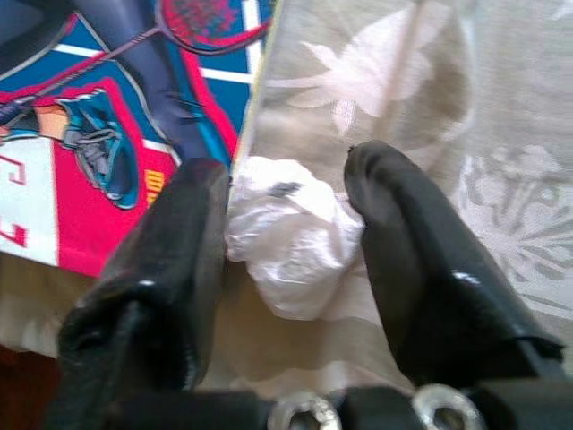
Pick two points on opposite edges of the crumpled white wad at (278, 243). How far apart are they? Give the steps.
True size: about 3.8 cm
Edge pixels: (254, 280), (322, 180)
Size in the image = sqrt((322 - 254)^2 + (280 - 180)^2) = 121 px
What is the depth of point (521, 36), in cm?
11.9
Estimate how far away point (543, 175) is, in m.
0.118
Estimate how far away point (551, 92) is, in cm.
11.8
